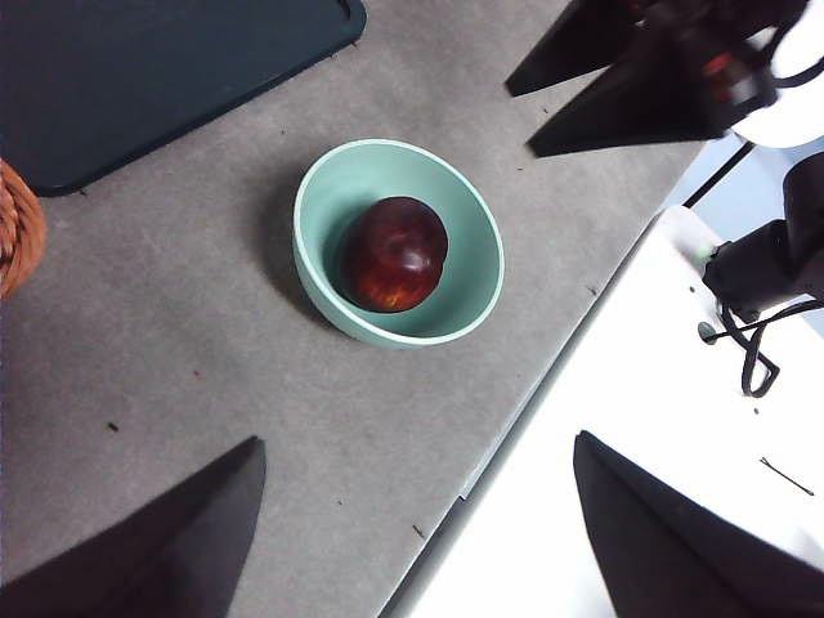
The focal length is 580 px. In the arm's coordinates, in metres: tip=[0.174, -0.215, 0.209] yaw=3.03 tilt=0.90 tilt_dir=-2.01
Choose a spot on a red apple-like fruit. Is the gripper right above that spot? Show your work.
Red apple-like fruit: at (393, 247)
Spot straight below the gripper: (275, 544)
Gap right in the picture ~ 0.037 m
Gap up in the picture ~ 0.140 m
Picture right, in the arm's axes = (cos(yaw), sin(yaw)) = (cos(3.03), sin(3.03)) = (-0.994, 0.111)
Picture up, in the arm's axes = (-sin(yaw), cos(yaw)) = (-0.111, -0.994)
Move = gap right * picture right + gap up * picture up = 0.037 * (-0.994, 0.111) + 0.140 * (-0.111, -0.994) = (-0.052, -0.135) m
Goal = tip + move = (0.174, -0.215) + (-0.052, -0.135) = (0.122, -0.350) m
Distance to move = sqrt((-0.052)**2 + (-0.135)**2) = 0.145 m
Lined up (within 0.02 m)? 0.145 >= 0.02, so no
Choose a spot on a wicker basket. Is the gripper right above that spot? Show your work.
Wicker basket: at (21, 213)
Spot straight below the gripper: (275, 544)
Gap right in the picture ~ -0.120 m
Gap up in the picture ~ 0.107 m
Picture right, in the arm's axes = (cos(yaw), sin(yaw)) = (cos(3.03), sin(3.03)) = (-0.994, 0.111)
Picture up, in the arm's axes = (-sin(yaw), cos(yaw)) = (-0.111, -0.994)
Move = gap right * picture right + gap up * picture up = -0.120 * (-0.994, 0.111) + 0.107 * (-0.111, -0.994) = (0.107, -0.120) m
Goal = tip + move = (0.174, -0.215) + (0.107, -0.120) = (0.281, -0.335) m
Distance to move = sqrt(0.107**2 + (-0.120)**2) = 0.161 m
Lined up (within 0.02 m)? 0.161 >= 0.02, so no
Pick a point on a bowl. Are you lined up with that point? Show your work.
Bowl: at (362, 173)
Spot straight below the gripper: (275, 544)
Gap right in the picture ~ 0.022 m
Gap up in the picture ~ 0.200 m
Picture right, in the arm's axes = (cos(yaw), sin(yaw)) = (cos(3.03), sin(3.03)) = (-0.994, 0.111)
Picture up, in the arm's axes = (-sin(yaw), cos(yaw)) = (-0.111, -0.994)
Move = gap right * picture right + gap up * picture up = 0.022 * (-0.994, 0.111) + 0.200 * (-0.111, -0.994) = (-0.044, -0.196) m
Goal = tip + move = (0.174, -0.215) + (-0.044, -0.196) = (0.130, -0.411) m
Distance to move = sqrt((-0.044)**2 + (-0.196)**2) = 0.201 m
Lined up (within 0.02 m)? 0.201 >= 0.02, so no
